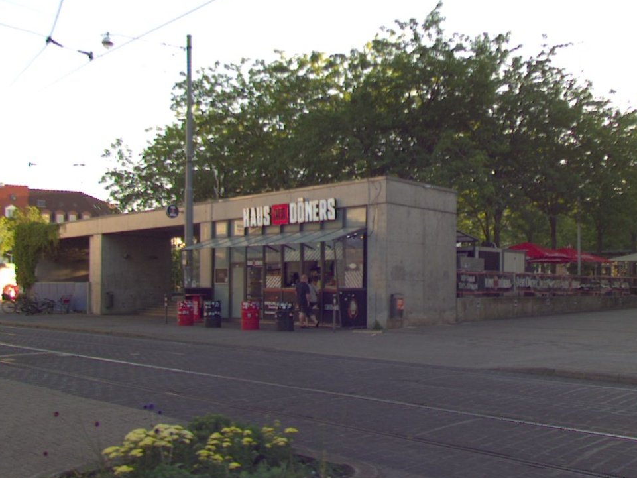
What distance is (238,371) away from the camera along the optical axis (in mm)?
10924

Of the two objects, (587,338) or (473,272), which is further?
(473,272)

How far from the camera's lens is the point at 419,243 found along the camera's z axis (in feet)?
71.6

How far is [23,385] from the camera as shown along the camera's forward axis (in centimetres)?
945

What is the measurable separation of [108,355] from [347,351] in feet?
16.2

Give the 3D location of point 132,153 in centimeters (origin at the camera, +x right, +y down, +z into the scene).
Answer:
(-1153, -513, 4223)

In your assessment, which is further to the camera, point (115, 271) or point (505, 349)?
point (115, 271)

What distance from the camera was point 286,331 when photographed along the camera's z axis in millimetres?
19953

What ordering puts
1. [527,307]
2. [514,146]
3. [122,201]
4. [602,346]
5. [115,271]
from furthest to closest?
[122,201] → [115,271] → [514,146] → [527,307] → [602,346]

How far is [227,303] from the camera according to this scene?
26122mm

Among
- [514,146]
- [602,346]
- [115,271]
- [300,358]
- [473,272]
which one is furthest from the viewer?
[115,271]

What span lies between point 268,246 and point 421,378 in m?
12.5

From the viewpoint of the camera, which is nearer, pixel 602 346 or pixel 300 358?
pixel 300 358

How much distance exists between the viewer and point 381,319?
67.2 ft

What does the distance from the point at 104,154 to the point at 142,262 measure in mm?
9725

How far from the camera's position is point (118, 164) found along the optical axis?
41.8 metres

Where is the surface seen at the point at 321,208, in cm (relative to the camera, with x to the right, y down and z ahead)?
(10, -100, 2241)

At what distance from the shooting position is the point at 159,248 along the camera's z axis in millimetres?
35807

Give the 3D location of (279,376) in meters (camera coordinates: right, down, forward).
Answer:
(-0.60, 2.08, 10.21)

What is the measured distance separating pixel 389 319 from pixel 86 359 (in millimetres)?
9773

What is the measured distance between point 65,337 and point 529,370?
46.2ft

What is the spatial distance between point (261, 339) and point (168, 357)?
16.0 feet

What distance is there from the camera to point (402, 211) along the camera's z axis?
2122 cm
